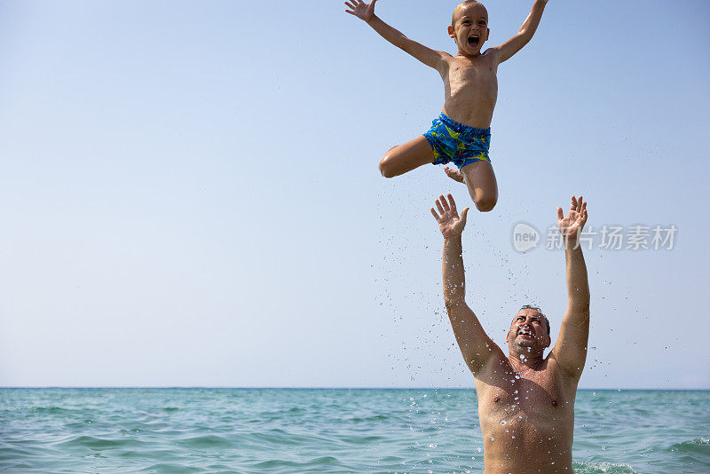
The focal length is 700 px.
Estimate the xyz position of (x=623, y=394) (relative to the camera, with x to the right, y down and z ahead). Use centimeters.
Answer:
(1526, 895, 3972)

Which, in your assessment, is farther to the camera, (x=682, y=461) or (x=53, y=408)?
(x=53, y=408)

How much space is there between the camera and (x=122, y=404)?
22984 mm

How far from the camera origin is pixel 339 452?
30.4 feet

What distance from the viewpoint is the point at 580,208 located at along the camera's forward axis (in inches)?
198

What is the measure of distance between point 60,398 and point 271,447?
2299 centimetres

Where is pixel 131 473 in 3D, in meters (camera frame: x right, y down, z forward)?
(-2.36, 2.50, 7.40)

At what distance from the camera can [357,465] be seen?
8.16m

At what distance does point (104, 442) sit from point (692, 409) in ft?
53.2

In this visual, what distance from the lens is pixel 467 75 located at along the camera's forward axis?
17.5ft

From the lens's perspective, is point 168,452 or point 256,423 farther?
point 256,423

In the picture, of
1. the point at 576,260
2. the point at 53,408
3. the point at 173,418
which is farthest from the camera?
the point at 53,408

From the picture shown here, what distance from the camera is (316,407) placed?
20.1 m

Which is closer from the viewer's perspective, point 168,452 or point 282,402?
point 168,452

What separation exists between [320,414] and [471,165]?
12.2 metres

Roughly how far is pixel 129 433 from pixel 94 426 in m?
1.56

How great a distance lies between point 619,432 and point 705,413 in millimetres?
7221

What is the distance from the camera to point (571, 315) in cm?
489

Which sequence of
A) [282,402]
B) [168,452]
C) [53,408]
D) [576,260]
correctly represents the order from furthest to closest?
1. [282,402]
2. [53,408]
3. [168,452]
4. [576,260]

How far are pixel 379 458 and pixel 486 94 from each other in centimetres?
514

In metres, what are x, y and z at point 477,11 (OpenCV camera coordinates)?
(0.92, -1.68, 5.20)

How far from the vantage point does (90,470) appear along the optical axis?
24.8 ft

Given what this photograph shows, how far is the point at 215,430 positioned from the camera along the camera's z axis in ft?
38.4
